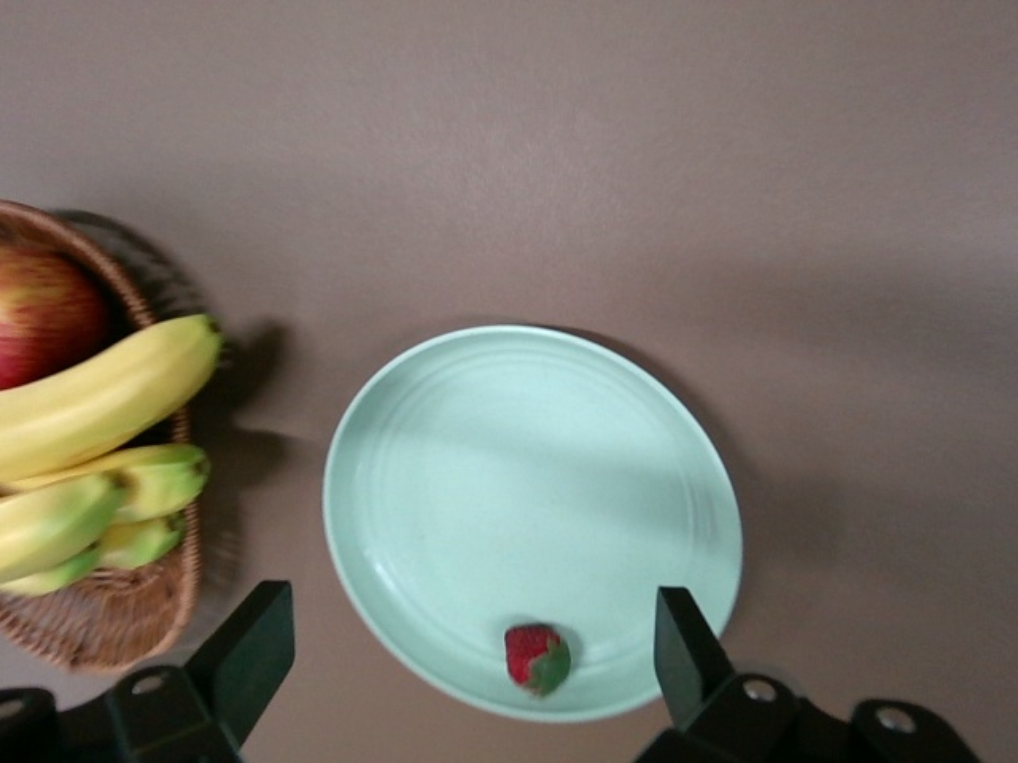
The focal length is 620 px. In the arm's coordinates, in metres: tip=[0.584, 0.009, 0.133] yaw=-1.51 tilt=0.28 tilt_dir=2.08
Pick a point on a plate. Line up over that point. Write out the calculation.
Plate: at (525, 477)
Where the gripper would land: (564, 460)
Error right in the image ≈ -0.020 m
Error up in the image ≈ -0.011 m
Image right, in the arm's axes = (cos(yaw), sin(yaw)) = (cos(-1.51), sin(-1.51)) = (0.061, -0.998)
Image up, in the arm's axes = (-sin(yaw), cos(yaw)) = (0.998, 0.061)
Move = error right * image right + error up * image up = -0.020 * (0.061, -0.998) + (-0.011) * (0.998, 0.061) = (-0.012, 0.019) m
Goal = tip + move = (0.584, 0.009) + (-0.012, 0.019) = (0.572, 0.028) m
Distance to move = sqrt((-0.012)^2 + 0.019^2) = 0.022 m
Lined up before moving (within 0.02 m)? 0.022 >= 0.02, so no
